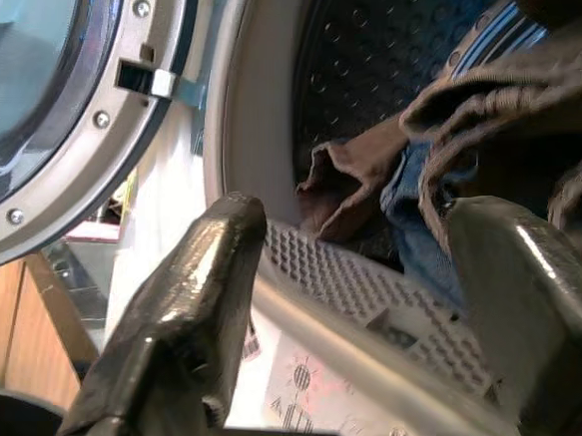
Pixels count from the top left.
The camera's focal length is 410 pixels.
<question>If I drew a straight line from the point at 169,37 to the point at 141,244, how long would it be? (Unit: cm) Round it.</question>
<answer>They're about 15 cm apart.</answer>
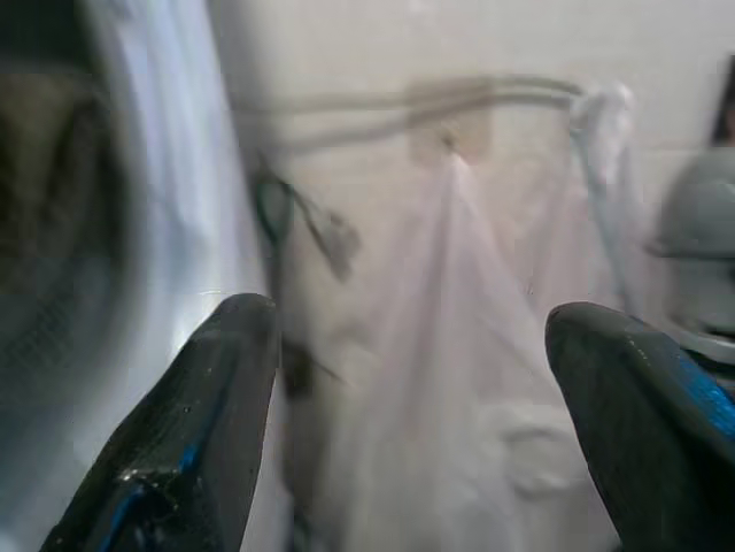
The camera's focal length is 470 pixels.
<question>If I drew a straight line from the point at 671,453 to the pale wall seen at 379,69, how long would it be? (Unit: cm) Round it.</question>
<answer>They're about 43 cm apart.</answer>
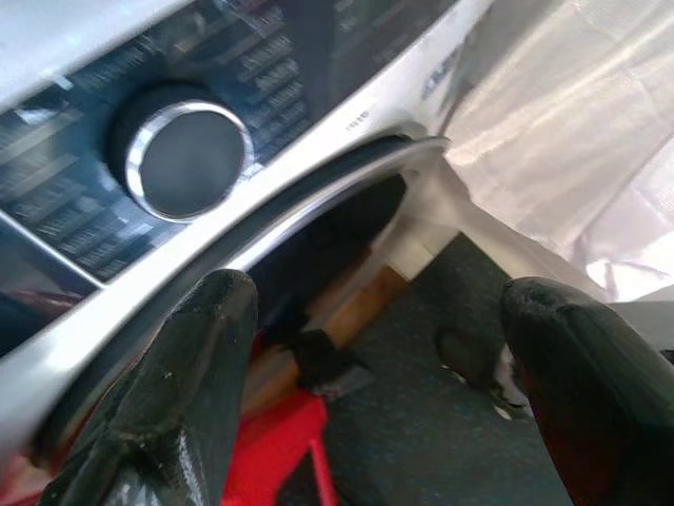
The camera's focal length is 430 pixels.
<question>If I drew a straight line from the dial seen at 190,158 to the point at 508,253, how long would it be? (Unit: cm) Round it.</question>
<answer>They're about 74 cm apart.</answer>
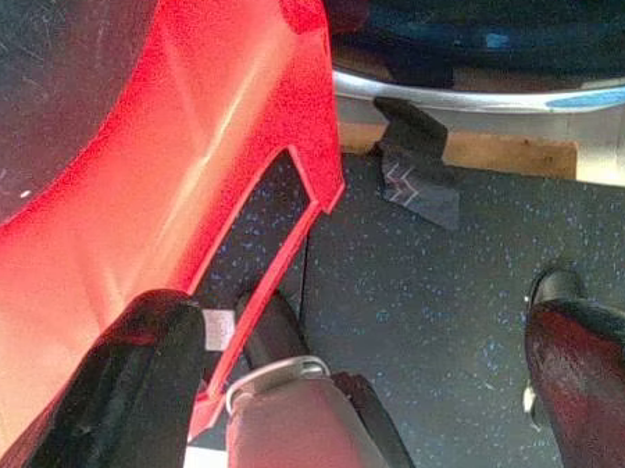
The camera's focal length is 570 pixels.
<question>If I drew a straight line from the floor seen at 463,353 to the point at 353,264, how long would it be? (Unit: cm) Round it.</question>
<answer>They're about 17 cm apart.</answer>
